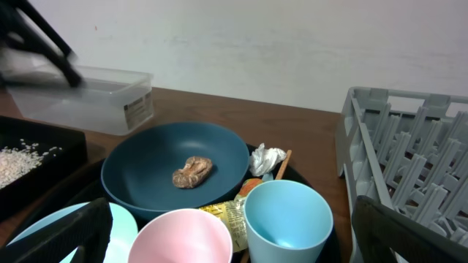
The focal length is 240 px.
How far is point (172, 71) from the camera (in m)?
0.696
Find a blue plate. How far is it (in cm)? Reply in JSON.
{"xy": [142, 163], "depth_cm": 37.8}
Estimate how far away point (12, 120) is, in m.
0.461
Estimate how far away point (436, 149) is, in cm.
39.5
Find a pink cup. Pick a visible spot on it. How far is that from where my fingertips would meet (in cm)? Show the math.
Where the fingertips would meet: at (231, 217), depth ~ 9.5 cm
Pink cup: at (186, 236), depth ~ 21.2 cm
Ahead = object depth - fingertip depth = 21.2 - 9.5 = 11.7 cm
Right of the fingertips ~ -4.1 cm
Down from the fingertips ~ 6.0 cm
Total distance = sqrt(ahead**2 + right**2 + down**2) = sqrt(11.7**2 + (-4.1)**2 + 6.0**2) = 13.8 cm
